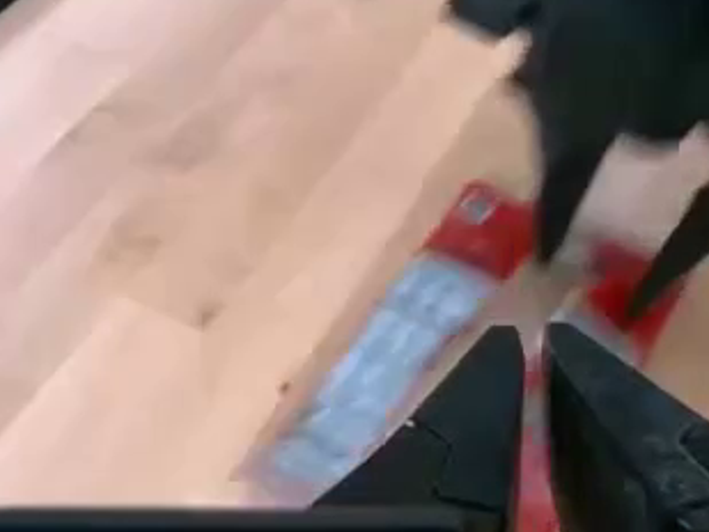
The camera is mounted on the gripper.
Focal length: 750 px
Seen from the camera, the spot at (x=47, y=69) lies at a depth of 44.8 cm.
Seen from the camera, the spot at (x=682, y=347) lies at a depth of 28.2 cm.
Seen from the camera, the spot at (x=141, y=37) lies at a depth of 45.0 cm.
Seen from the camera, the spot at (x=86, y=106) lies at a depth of 42.5 cm.
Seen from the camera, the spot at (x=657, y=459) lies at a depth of 6.4 cm.
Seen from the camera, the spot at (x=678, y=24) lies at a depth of 21.2 cm.
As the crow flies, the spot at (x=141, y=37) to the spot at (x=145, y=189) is 11.8 cm.
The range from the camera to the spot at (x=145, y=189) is 38.3 cm.
